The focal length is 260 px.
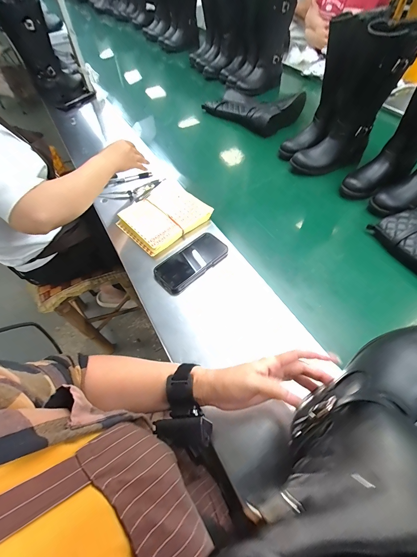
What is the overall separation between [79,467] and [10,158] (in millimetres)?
551

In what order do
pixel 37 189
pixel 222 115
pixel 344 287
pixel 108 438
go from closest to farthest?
1. pixel 108 438
2. pixel 37 189
3. pixel 344 287
4. pixel 222 115

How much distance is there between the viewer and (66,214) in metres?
0.554

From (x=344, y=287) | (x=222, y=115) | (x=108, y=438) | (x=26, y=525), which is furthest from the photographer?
(x=222, y=115)

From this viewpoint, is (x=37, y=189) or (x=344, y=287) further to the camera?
(x=344, y=287)

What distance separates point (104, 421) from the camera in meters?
0.249

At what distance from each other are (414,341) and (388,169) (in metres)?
0.601

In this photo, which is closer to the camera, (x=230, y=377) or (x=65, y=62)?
(x=230, y=377)

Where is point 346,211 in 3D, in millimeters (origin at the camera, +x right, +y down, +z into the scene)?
(387, -188, 728)

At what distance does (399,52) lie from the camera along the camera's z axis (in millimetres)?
561

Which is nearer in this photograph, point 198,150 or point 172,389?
point 172,389

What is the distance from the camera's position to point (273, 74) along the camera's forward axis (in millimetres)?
1132

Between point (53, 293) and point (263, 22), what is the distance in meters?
1.315

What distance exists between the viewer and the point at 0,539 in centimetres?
14.6

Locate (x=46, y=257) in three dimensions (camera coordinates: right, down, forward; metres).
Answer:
(-0.471, -0.060, 0.755)

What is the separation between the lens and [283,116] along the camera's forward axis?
940 millimetres

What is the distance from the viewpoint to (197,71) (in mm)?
1399

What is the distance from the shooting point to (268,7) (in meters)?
0.969

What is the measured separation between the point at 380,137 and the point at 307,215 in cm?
46.7

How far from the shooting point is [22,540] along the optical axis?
5.96 inches

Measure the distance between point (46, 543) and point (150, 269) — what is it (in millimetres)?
453

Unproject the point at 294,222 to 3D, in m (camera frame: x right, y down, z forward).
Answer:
(0.247, -0.160, 0.741)

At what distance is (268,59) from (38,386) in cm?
136.4
